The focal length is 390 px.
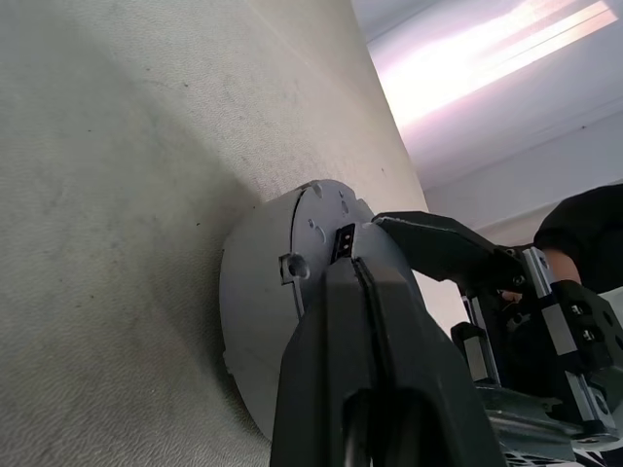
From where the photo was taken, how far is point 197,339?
111mm

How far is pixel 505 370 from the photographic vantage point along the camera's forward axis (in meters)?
0.145

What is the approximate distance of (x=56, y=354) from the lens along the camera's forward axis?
0.079 metres

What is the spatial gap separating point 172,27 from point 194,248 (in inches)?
3.73

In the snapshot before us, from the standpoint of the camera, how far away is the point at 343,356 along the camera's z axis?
61 mm

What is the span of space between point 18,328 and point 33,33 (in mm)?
76

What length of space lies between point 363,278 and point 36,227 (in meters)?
0.072

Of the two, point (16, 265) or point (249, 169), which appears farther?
point (249, 169)

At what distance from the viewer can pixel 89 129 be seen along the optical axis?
0.104m

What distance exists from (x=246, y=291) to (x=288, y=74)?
20.0cm

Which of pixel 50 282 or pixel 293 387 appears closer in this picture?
pixel 293 387

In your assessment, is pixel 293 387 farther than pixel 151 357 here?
No

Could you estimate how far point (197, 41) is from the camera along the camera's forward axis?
16.7 centimetres

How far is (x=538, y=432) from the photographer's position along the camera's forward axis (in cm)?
11.5

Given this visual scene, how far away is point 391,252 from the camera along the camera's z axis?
15.0cm

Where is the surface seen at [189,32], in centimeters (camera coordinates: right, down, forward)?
(-5.3, -8.7, 16.4)

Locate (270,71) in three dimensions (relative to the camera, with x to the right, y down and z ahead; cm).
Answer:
(-2.6, -9.9, 23.4)

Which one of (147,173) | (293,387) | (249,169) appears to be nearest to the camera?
(293,387)

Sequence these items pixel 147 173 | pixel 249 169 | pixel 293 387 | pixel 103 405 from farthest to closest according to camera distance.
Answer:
pixel 249 169 > pixel 147 173 > pixel 103 405 > pixel 293 387

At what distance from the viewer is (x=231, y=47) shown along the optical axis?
0.640 ft

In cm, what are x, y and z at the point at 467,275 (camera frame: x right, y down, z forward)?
(6.7, 1.8, 16.7)

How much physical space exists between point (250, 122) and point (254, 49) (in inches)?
2.50

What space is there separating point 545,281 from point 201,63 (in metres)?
0.166
